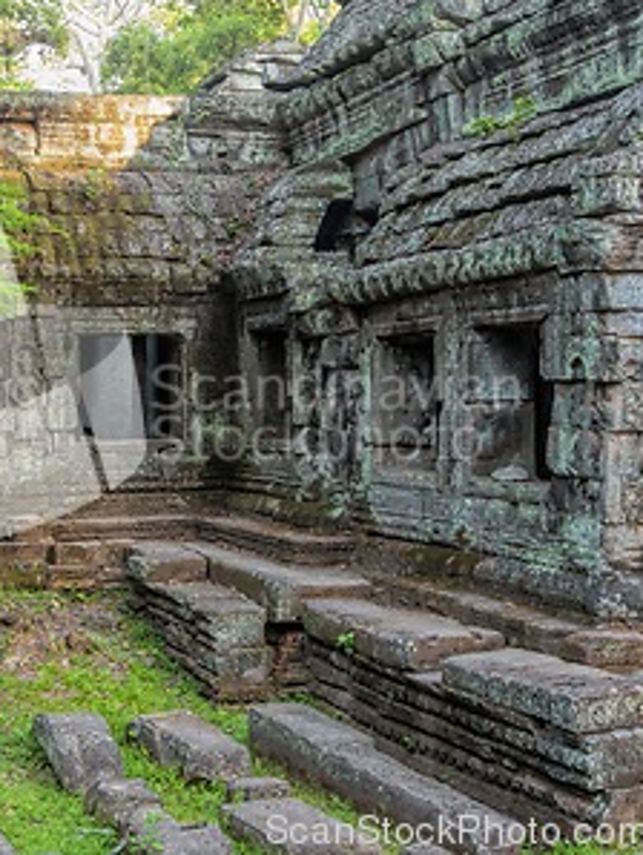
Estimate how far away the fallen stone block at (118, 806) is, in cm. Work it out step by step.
Edge pixels: (85, 804), (161, 804)
True size ≈ 36.6 cm
Size in pixels = 161 - 85 = 76 px
Focal length ≈ 1280 px
Distance from the camera = focal length · true size / size in pixels = 1280 · 36.6 / 76 = 616.4 cm
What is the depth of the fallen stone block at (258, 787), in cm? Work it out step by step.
Edge pixels: (225, 792), (290, 784)
True size ≈ 31.7 cm
Size in pixels = √((290 - 225)² + (792 - 784)²) = 65 px
Distance from the camera = focal length · true size / size in pixels = 1280 · 31.7 / 65 = 624.2 cm
